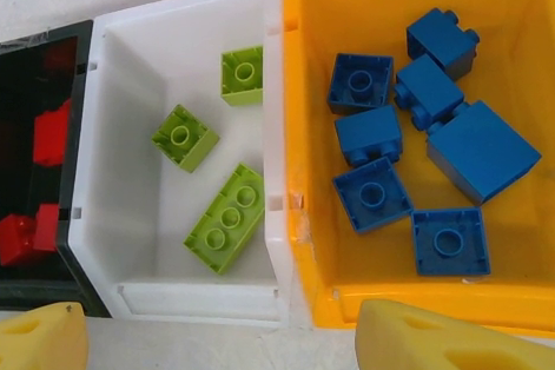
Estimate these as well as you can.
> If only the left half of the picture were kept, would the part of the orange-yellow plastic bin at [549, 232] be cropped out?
Yes.
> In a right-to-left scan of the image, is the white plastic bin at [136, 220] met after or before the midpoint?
After.
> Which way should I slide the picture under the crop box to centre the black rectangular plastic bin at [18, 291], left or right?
Right.
